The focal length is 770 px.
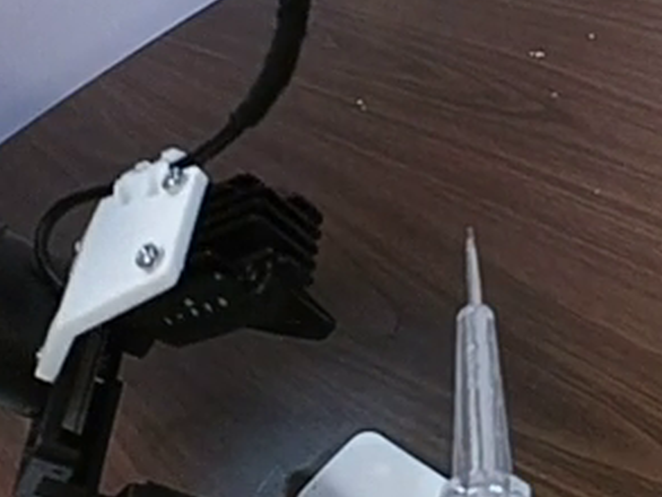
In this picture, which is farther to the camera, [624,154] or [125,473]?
[624,154]

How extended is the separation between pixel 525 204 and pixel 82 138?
0.380m

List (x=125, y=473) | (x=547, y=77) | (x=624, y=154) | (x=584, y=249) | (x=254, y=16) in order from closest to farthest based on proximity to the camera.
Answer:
(x=125, y=473)
(x=584, y=249)
(x=624, y=154)
(x=547, y=77)
(x=254, y=16)

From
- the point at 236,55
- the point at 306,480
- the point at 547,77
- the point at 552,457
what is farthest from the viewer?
the point at 236,55

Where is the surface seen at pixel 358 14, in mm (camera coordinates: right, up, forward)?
(21, 207, 662)

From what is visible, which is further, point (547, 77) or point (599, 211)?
point (547, 77)

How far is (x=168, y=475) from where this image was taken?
0.377 metres

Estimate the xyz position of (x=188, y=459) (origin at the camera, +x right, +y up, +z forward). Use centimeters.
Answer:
(-7.5, -10.8, 38.1)

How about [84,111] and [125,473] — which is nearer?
[125,473]

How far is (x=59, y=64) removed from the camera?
2.352 feet

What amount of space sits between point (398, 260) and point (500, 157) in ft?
0.342

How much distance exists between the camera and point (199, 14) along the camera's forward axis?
74.3cm

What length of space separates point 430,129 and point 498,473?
17.24 inches

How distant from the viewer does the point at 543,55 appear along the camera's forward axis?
21.70 inches

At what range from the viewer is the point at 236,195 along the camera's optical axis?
7.72 inches

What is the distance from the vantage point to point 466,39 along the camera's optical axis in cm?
59.2

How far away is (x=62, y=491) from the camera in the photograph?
0.770 ft

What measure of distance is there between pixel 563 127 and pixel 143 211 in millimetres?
355

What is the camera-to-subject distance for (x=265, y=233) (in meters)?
0.192

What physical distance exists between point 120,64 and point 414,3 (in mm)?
286

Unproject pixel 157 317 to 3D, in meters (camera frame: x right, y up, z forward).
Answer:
(-0.046, -0.018, 0.200)

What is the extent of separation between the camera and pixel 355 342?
1.339 feet

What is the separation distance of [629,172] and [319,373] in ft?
0.730
